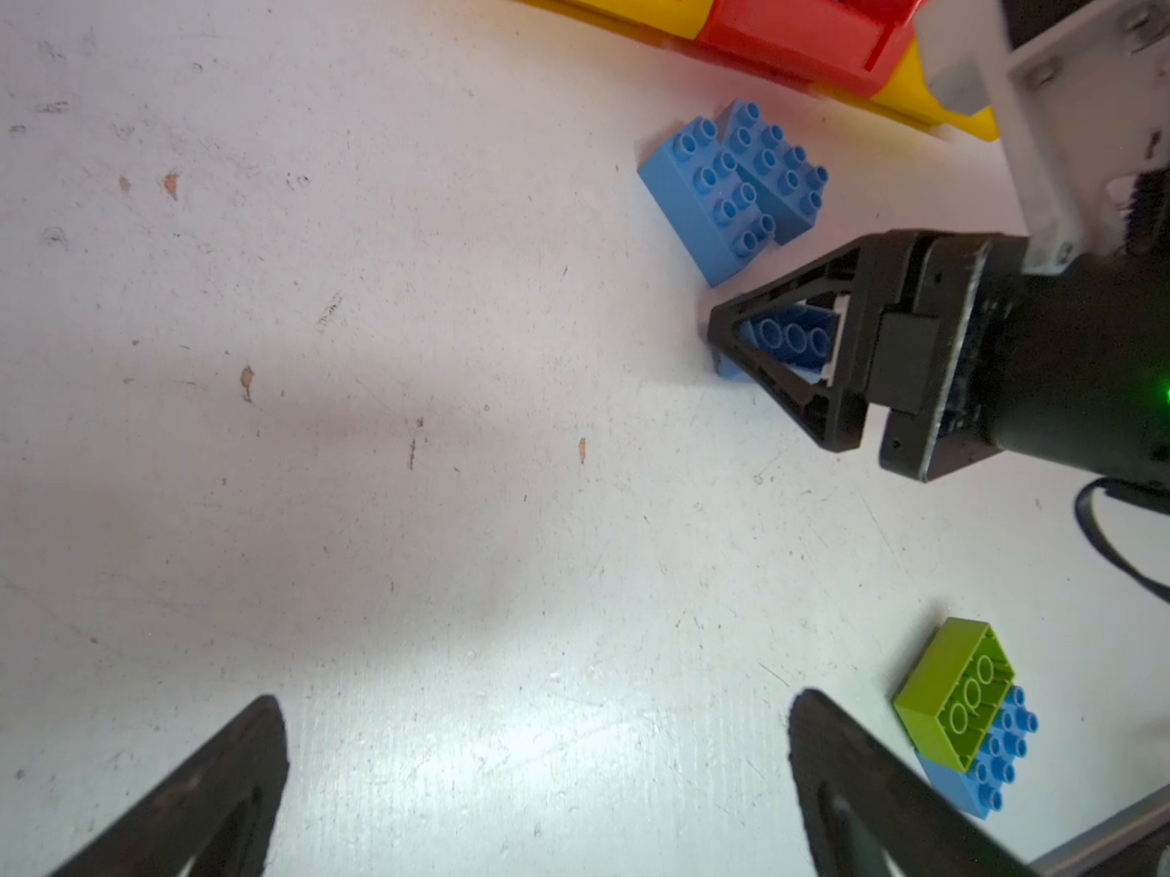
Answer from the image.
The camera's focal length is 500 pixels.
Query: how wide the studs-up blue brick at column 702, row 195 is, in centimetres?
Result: 3.7 cm.
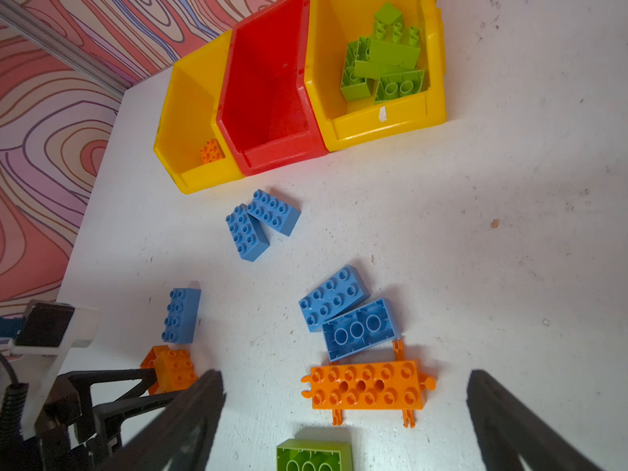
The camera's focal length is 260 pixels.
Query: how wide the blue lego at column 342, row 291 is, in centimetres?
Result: 3.2 cm.
